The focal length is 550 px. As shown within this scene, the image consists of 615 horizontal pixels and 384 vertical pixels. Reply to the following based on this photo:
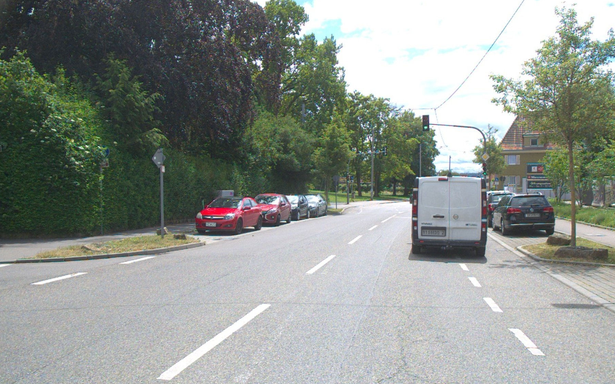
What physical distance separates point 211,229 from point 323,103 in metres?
38.3

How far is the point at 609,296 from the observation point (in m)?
8.25

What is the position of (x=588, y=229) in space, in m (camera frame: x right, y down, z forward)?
(10.32, 1.32, 20.09)

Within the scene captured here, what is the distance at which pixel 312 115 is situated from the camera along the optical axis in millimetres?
52125

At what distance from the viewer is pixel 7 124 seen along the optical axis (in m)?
17.7

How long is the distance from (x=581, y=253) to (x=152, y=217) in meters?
16.8

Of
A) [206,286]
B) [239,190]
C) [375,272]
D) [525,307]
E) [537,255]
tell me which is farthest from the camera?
[239,190]

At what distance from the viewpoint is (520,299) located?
8259 millimetres

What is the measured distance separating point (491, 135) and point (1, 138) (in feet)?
102

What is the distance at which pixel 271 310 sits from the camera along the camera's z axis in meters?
7.29

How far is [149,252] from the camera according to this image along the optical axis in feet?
49.2

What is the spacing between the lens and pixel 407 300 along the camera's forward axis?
26.5ft

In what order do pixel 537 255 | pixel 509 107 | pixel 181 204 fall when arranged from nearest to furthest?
pixel 537 255 → pixel 509 107 → pixel 181 204

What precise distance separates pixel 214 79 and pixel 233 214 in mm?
7993

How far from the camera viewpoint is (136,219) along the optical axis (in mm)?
22170

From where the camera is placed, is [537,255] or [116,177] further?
[116,177]

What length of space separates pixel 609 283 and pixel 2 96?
17.8 metres

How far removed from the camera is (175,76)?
24405mm

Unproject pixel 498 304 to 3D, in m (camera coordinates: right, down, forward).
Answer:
(2.73, 1.53, 7.84)

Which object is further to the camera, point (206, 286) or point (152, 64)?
point (152, 64)

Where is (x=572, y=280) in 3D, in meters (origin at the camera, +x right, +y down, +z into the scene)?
(4.74, 1.50, 9.78)

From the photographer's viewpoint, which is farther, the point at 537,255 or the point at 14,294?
the point at 537,255

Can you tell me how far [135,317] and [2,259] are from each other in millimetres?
8738
